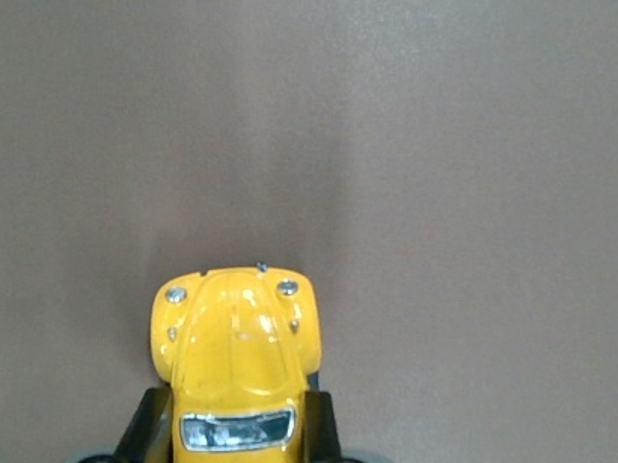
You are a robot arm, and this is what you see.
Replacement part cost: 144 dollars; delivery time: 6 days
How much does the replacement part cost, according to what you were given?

The replacement part costs 144 dollars.

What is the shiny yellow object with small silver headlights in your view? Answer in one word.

Car

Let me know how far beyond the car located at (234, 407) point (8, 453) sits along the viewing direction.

3.1 centimeters

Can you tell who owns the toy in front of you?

No, the photo can't show that

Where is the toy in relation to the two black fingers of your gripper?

Between them

